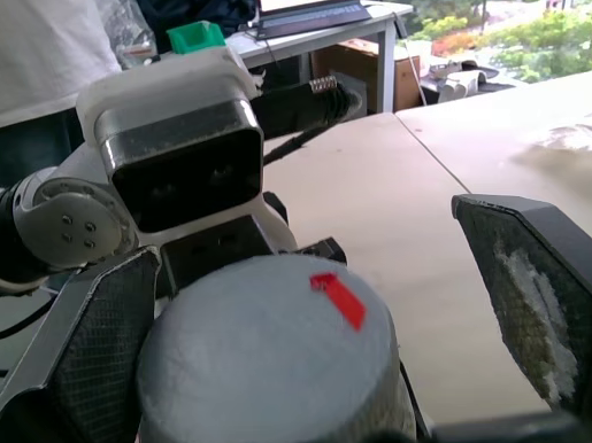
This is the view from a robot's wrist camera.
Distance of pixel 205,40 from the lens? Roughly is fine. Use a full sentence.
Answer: The distance from the camera to pixel 205,40 is 122 cm.
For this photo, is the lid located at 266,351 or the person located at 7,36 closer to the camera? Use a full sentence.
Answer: Of the lid located at 266,351 and the person located at 7,36, nearest the camera position is the lid.
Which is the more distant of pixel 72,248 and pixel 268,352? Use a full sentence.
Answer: Given pixel 72,248 and pixel 268,352, the farther one from the lens is pixel 72,248.
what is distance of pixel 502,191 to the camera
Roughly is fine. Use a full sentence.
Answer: The photo places pixel 502,191 at a depth of 44 cm.
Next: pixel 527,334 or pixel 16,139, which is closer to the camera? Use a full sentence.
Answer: Of pixel 527,334 and pixel 16,139, the shallower in depth is pixel 527,334.
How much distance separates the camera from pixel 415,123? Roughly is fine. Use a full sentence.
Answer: The distance between the lens and pixel 415,123 is 58 cm.
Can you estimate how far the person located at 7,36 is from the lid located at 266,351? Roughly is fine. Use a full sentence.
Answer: The direct distance between the lid located at 266,351 and the person located at 7,36 works out to 107 cm.
